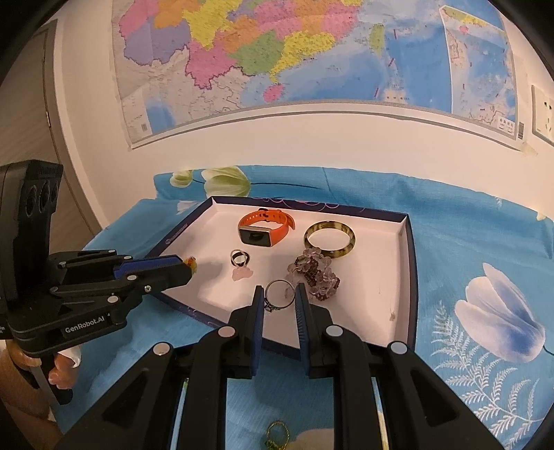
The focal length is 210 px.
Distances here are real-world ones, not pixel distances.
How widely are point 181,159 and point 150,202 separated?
13.0 cm

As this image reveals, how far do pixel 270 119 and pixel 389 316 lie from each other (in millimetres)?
329

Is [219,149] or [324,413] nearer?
[324,413]

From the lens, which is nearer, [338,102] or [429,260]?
[429,260]

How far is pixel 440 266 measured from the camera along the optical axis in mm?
188

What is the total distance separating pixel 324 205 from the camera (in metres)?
0.266

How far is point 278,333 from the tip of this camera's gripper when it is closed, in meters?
0.061

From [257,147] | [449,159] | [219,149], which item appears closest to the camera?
[449,159]

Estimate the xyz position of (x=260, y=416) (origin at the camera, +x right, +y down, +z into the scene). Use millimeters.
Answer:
(-13, 130, 115)

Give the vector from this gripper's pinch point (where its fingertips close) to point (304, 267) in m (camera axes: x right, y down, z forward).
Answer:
(0.026, -0.008, 0.087)

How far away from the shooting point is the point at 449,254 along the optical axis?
196mm

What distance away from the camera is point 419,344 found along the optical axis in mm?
134

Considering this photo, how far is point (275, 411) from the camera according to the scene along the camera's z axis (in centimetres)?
11.8

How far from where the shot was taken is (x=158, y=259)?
154mm

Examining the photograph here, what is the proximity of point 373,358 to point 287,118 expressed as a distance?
0.338m

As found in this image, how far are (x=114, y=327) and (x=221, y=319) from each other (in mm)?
112

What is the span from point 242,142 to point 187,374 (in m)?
0.380

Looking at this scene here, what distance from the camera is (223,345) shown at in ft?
0.232

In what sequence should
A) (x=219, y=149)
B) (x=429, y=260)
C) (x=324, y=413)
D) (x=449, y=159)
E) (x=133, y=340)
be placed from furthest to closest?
(x=219, y=149)
(x=449, y=159)
(x=429, y=260)
(x=133, y=340)
(x=324, y=413)

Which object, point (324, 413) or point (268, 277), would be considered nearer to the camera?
point (324, 413)

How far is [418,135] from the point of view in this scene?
0.762 feet

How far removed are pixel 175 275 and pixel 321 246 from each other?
0.164m

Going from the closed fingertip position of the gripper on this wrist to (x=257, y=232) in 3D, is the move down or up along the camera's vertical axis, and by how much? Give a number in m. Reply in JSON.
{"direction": "up", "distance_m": 0.045}

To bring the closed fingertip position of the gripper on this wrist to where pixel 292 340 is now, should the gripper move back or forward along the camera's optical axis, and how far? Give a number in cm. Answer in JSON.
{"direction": "forward", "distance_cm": 3.4}

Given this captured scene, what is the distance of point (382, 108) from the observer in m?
0.233

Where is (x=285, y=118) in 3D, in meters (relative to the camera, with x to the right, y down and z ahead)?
(0.012, -0.196, 0.305)

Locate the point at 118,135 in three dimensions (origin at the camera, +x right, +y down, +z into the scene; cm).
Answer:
(-53.5, -34.7, 49.6)
